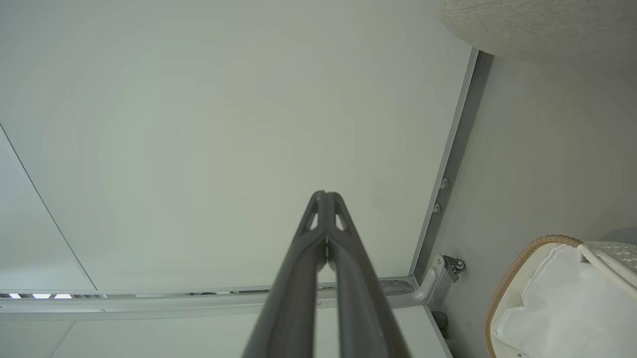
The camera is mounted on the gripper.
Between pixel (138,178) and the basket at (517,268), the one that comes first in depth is the basket at (517,268).
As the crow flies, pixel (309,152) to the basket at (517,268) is 50.2 cm.
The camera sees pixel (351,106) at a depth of 62.5 cm.
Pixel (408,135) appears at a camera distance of 67.1 cm.
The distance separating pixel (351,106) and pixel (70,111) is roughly 69.6 cm.
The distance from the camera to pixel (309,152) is 67.7 cm.
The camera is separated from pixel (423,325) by 74.9 cm.
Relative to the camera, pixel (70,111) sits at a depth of 56.9 cm.
